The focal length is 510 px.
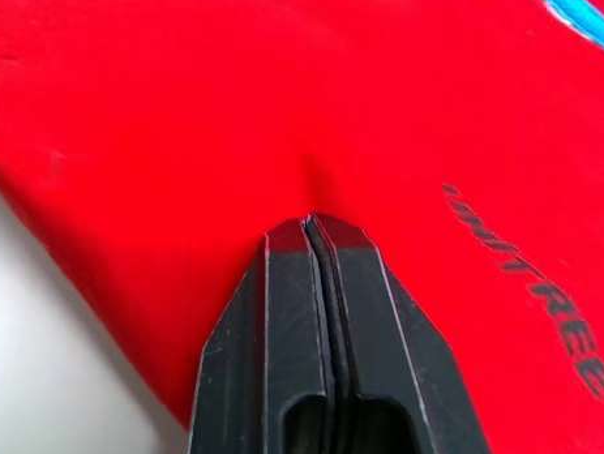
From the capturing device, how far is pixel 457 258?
0.100 metres

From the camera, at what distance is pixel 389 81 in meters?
0.120

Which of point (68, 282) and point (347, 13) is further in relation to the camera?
point (347, 13)

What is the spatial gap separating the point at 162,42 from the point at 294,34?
3.1 centimetres

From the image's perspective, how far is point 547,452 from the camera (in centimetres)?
8.2

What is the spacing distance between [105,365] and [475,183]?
82mm

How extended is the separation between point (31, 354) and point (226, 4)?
88mm

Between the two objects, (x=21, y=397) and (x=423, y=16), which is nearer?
(x=21, y=397)

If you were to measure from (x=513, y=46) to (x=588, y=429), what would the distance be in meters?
0.098

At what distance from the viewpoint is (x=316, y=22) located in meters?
0.125

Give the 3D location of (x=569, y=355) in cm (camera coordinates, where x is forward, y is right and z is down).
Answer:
(9.1, 4.7, 2.2)

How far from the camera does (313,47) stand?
120mm

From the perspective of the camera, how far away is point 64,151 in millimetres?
93

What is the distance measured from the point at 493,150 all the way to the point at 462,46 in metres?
0.035

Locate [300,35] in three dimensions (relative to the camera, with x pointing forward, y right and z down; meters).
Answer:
(0.121, 0.000, -0.046)

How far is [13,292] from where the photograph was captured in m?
0.092

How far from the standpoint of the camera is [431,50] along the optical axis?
13.1 cm

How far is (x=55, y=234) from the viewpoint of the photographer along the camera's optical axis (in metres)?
0.088

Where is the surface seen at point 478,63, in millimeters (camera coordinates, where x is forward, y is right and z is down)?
(132, 45, -42)

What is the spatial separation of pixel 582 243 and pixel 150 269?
85 mm
